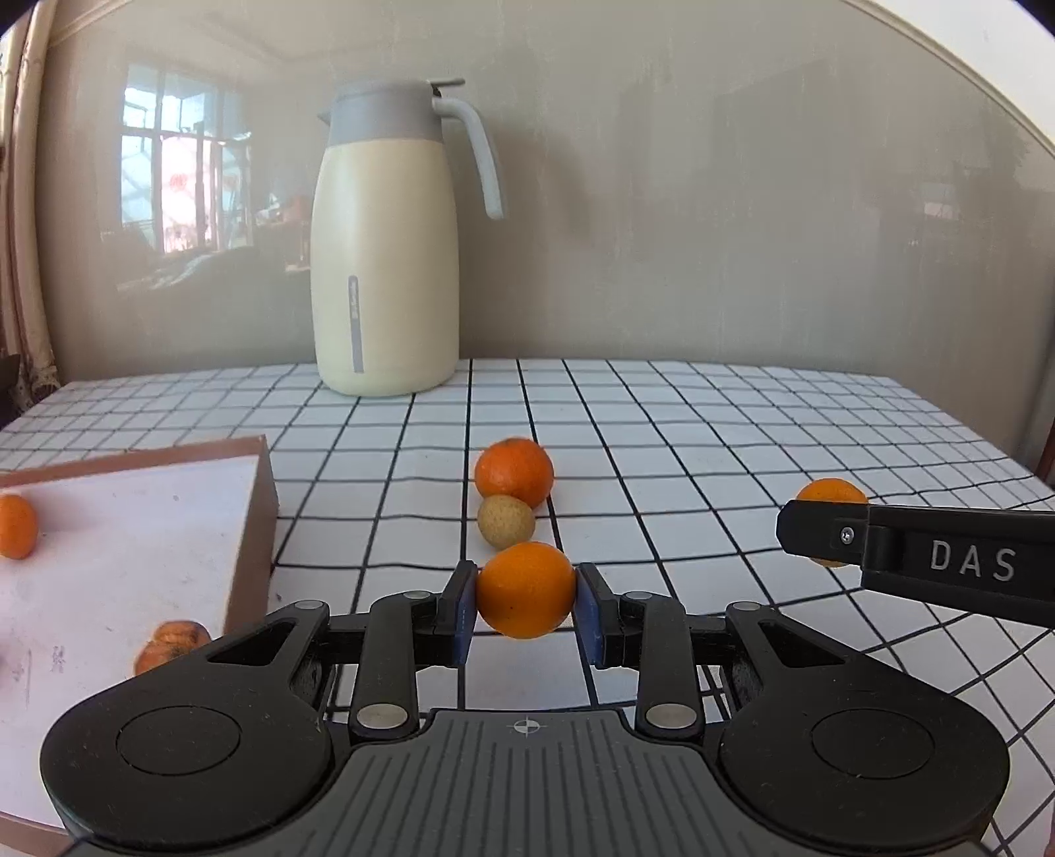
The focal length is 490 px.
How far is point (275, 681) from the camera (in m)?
0.063
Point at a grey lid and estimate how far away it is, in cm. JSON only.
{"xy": [368, 108], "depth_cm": 29.9}
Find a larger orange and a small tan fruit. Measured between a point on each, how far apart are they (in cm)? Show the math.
Larger orange: pixel (525, 591), depth ≈ 13.4 cm
Small tan fruit: pixel (503, 519), depth ≈ 22.5 cm
Gap in the image plane ≈ 1.4 cm
Depth gap = 22.5 − 13.4 = 9.1 cm
Straight-line distance = √(gap in the image plane² + depth gap²) = √(1.4² + 9.1²) = 9.2 cm
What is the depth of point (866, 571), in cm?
9.0
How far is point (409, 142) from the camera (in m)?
0.320
